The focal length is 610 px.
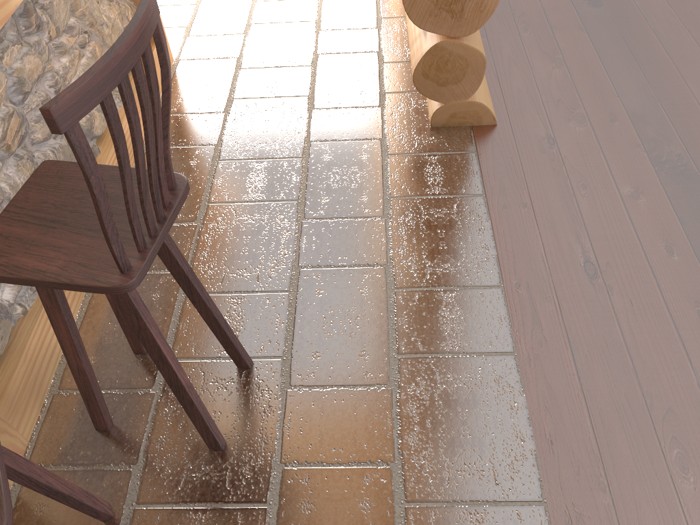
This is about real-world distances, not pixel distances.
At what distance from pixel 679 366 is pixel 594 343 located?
0.28 metres

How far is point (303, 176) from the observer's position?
2.81m

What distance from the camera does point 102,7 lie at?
2.83m

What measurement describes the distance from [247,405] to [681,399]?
1431mm

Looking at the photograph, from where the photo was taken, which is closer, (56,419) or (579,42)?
(56,419)

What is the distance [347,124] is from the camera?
3059 millimetres

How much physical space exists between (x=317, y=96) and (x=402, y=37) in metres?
0.75

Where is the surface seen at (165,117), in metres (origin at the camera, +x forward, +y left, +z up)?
(1.35, 0.41, 0.32)

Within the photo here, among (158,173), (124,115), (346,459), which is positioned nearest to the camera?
(158,173)

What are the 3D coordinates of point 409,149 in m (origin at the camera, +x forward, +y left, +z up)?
(2.91, -0.28, 0.54)

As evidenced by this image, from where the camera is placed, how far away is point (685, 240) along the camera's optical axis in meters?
2.43

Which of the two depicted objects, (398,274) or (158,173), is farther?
(398,274)

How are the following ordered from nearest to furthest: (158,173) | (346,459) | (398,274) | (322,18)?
(158,173), (346,459), (398,274), (322,18)

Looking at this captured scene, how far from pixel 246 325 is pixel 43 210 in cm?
94

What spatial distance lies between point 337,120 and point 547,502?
204cm

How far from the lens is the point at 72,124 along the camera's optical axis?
3.21 ft

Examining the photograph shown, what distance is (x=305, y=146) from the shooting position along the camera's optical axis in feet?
9.71

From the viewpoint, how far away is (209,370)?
215 cm

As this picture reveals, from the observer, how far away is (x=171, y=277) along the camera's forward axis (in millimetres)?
2444

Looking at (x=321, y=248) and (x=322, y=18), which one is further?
(x=322, y=18)

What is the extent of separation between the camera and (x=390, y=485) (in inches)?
72.7

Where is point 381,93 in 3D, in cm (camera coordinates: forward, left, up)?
(323, -17, 90)

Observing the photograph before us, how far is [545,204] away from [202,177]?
156cm
